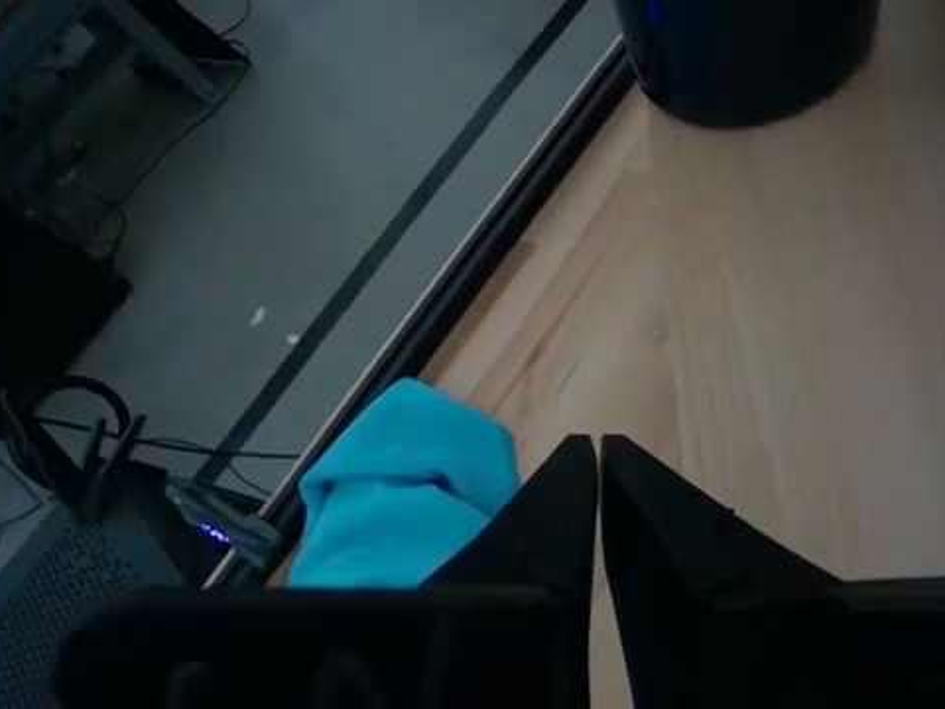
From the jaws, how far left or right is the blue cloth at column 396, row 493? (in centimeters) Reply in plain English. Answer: The side-to-side move that centers the gripper on the blue cloth at column 396, row 493 is 8.9 centimeters to the left.
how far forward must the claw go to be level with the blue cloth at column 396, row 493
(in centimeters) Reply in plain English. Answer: To be level with the blue cloth at column 396, row 493, the gripper must still advance 19.0 centimeters.
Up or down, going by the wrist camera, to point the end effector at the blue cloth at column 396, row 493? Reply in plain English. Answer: In my own camera frame, to point at the blue cloth at column 396, row 493 I have to go down.
